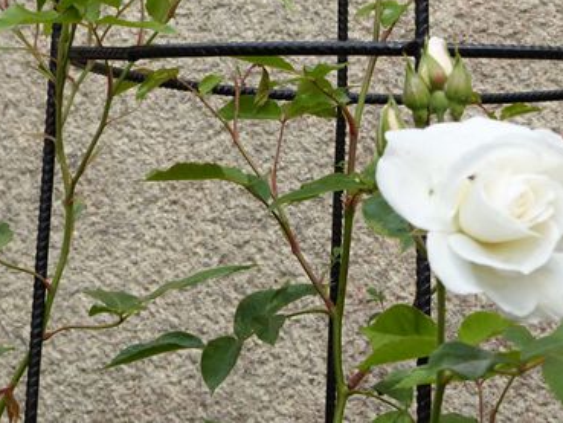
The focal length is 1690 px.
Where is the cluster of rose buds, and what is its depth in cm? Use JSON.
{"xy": [437, 84], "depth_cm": 67.2}
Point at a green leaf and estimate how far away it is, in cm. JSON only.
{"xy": [212, 176], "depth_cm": 82.9}
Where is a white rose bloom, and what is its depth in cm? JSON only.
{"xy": [496, 211], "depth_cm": 58.9}
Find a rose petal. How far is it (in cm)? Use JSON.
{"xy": [431, 168], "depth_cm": 60.9}
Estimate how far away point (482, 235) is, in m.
0.597
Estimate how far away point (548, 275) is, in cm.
60.8
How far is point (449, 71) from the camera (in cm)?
67.8
